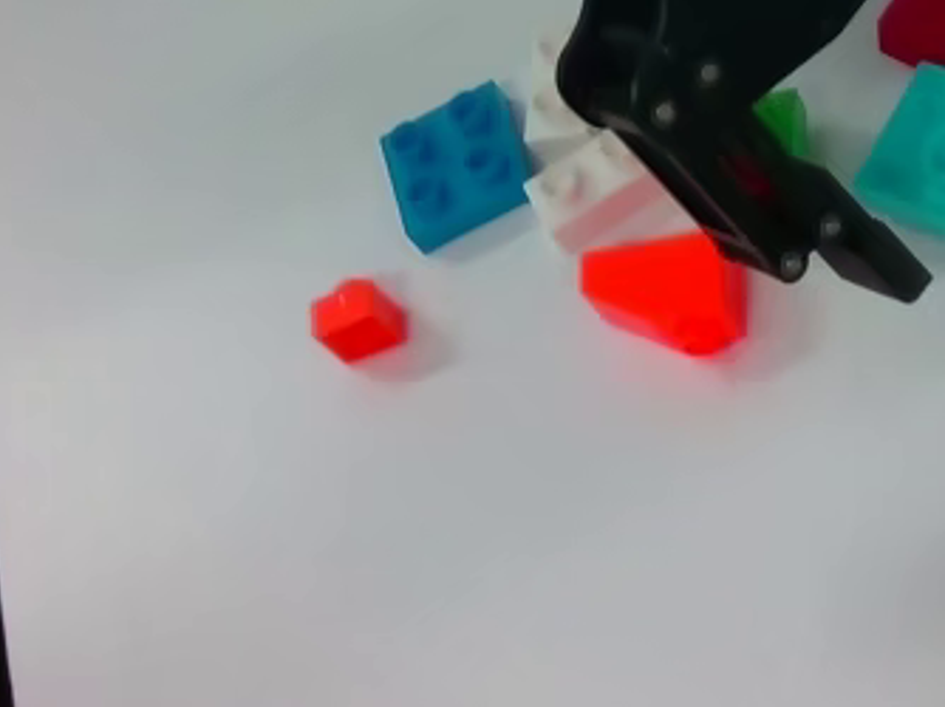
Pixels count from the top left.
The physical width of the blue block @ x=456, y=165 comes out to 31 millimetres.
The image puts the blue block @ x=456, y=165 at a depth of 392 millimetres.
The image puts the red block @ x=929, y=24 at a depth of 358 millimetres.
